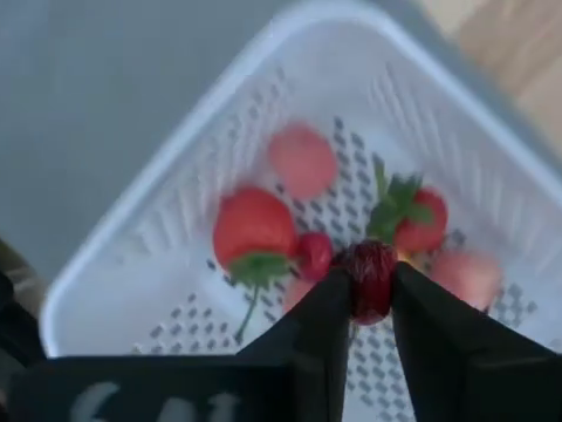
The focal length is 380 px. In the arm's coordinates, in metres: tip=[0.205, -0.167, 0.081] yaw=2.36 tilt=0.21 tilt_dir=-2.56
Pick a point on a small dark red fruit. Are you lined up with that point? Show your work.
Small dark red fruit: pixel (367, 276)
Going straight down, the gripper lands at: (367, 280)
Gap right in the image ≈ -0.001 m
Gap up in the image ≈ 0.004 m
Image right, in the arm's axes = (cos(yaw), sin(yaw)) = (cos(2.36), sin(2.36)) = (-0.710, 0.704)
Image up, in the arm's axes = (-sin(yaw), cos(yaw)) = (-0.704, -0.710)
Move = gap right * image right + gap up * image up = -0.001 * (-0.710, 0.704) + 0.004 * (-0.704, -0.710) = (-0.002, -0.004) m
Target = tip + move = (0.205, -0.167) + (-0.002, -0.004) = (0.203, -0.171) m
Length of the move = sqrt((-0.002)^2 + (-0.004)^2) = 0.004 m
Lined up (within 0.02 m)? 0.004 < 0.02, so yes
